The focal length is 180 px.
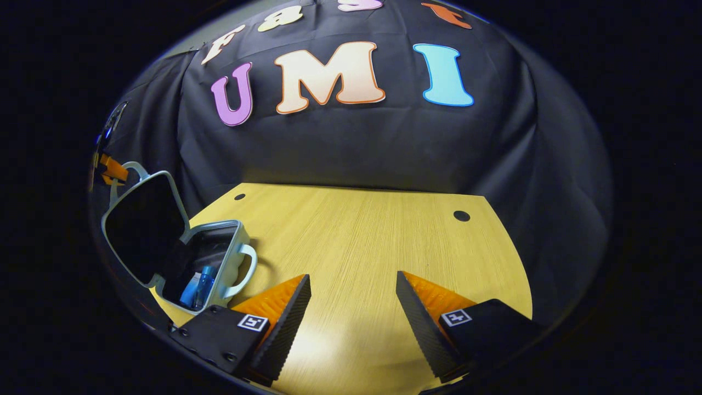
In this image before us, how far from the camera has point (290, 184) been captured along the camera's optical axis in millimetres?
726

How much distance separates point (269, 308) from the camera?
87mm

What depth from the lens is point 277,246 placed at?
42.1 centimetres

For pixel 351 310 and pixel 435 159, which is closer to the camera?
pixel 351 310

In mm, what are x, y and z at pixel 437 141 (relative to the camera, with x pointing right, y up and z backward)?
(276, 228, -477)

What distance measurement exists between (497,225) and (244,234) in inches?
28.69

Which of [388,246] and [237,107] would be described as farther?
[237,107]

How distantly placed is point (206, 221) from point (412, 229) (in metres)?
0.749

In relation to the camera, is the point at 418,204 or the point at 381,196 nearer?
the point at 418,204

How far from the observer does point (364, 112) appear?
18.74 inches

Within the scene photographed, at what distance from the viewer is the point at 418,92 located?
400 mm

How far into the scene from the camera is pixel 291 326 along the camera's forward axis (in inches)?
3.23

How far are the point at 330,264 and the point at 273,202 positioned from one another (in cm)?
38.0

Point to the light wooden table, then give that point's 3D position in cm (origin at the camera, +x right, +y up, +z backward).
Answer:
(362,236), at (3.0, -9.1, -44.0)

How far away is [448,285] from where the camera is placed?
0.282 m

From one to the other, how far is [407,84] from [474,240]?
1.787 feet

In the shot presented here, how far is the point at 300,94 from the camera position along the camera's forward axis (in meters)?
0.462

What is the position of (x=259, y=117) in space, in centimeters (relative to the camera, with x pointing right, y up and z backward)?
(-34.7, 37.9, -52.9)

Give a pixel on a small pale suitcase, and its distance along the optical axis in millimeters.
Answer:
[230, 258], 304 millimeters
